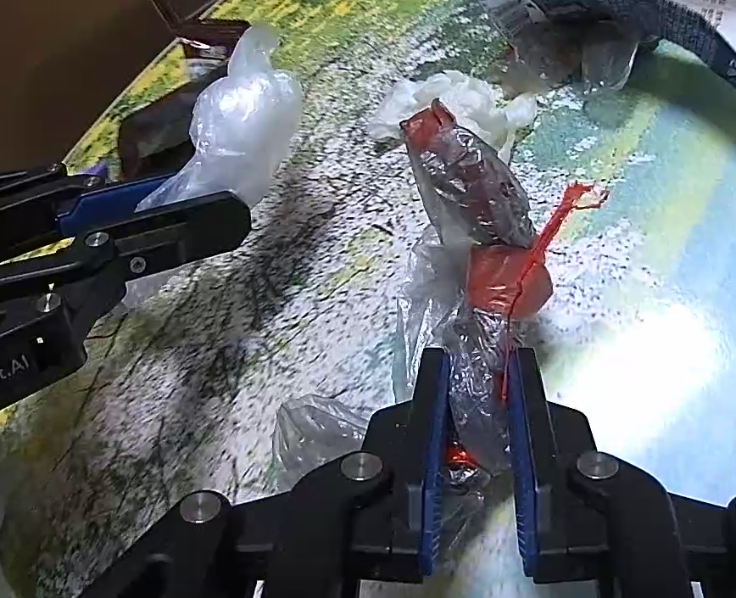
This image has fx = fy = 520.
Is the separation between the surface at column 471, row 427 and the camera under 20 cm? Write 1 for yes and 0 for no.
1
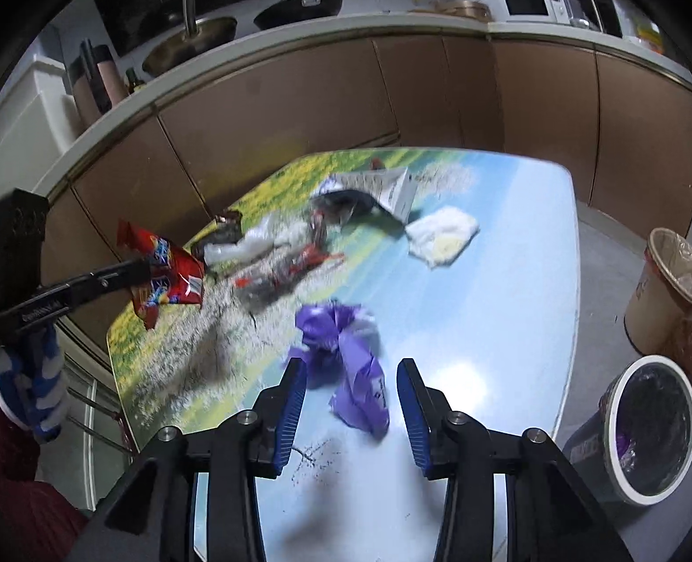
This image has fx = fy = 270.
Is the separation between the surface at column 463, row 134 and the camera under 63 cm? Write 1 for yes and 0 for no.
0
